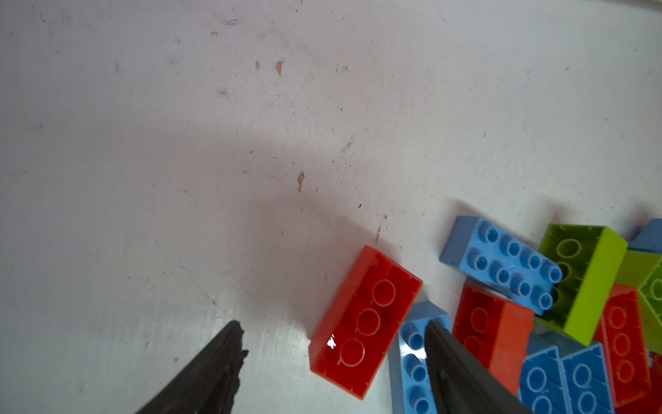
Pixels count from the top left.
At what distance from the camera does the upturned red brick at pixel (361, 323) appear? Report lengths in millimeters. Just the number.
128
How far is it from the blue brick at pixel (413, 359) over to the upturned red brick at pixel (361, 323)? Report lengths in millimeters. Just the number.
37
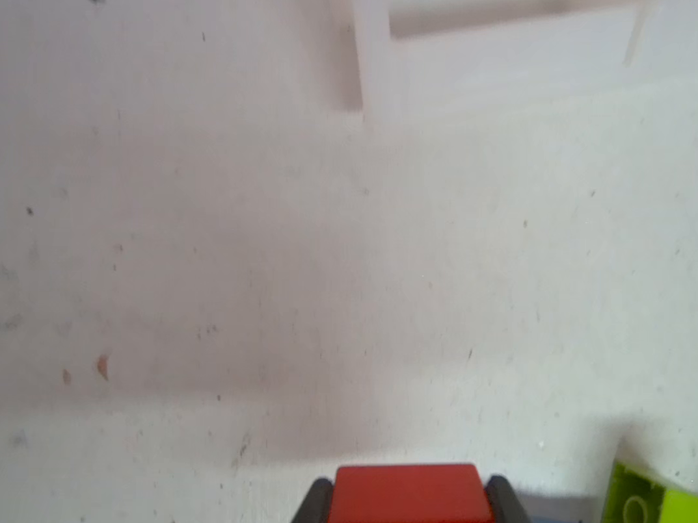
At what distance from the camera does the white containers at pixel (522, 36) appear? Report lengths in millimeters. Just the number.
146
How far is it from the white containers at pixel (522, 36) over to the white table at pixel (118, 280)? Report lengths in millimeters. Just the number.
171
